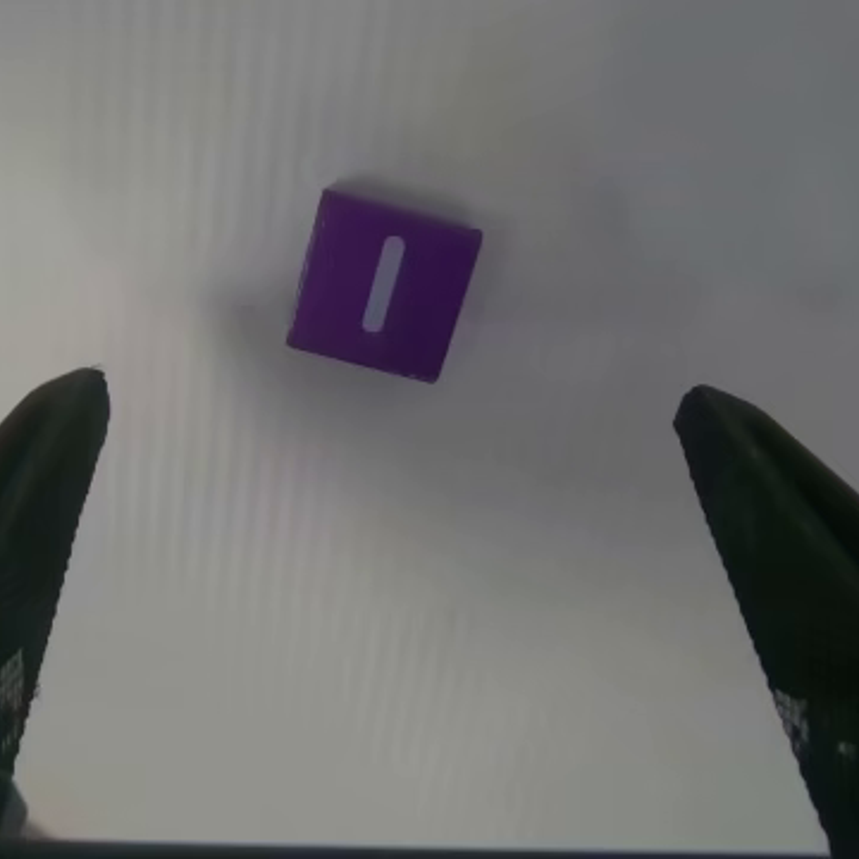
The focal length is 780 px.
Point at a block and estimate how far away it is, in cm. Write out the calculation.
Pixel: (387, 258)
Opposite edges: (361, 364), (404, 207)
Apparent size = √((404 − 361)² + (364 − 207)²) = 163 px
Physical size ≈ 2.9 cm
Depth = focal length × physical size ÷ apparent size = 780 × 2.9 ÷ 163 = 13.9 cm
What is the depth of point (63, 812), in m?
0.198
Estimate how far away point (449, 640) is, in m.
0.177
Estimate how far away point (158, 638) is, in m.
0.180
